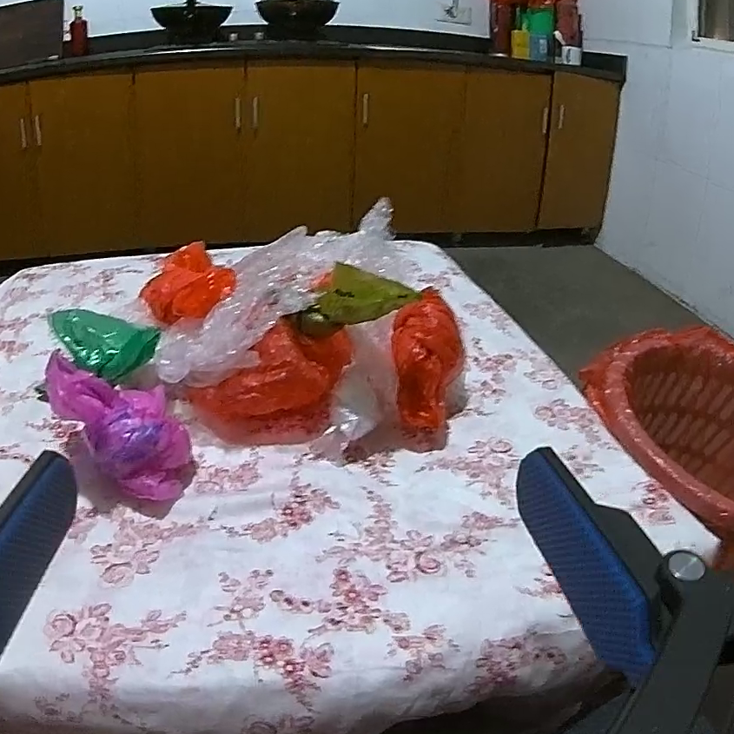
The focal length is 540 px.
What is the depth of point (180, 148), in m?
1.717
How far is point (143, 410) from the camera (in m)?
0.315
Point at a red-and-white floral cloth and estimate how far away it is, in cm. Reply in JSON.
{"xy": [309, 602], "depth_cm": 24.0}
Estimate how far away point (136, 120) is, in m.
1.647
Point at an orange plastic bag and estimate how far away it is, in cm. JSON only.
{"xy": [425, 343], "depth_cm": 36.8}
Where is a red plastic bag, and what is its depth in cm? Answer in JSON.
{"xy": [281, 399], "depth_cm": 34.1}
